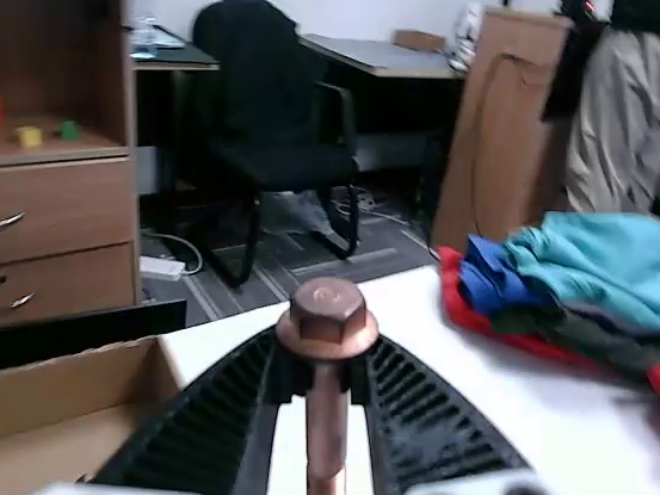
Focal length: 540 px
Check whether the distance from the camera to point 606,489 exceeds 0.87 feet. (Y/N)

Y

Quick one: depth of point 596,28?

around 5.4 feet

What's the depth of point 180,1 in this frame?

around 7.0 feet

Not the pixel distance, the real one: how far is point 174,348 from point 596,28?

around 5.6 feet

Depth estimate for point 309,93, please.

around 6.6 feet

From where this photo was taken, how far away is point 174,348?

around 1.5 feet

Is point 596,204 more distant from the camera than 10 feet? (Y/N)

N

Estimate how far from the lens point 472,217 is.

around 6.8 feet

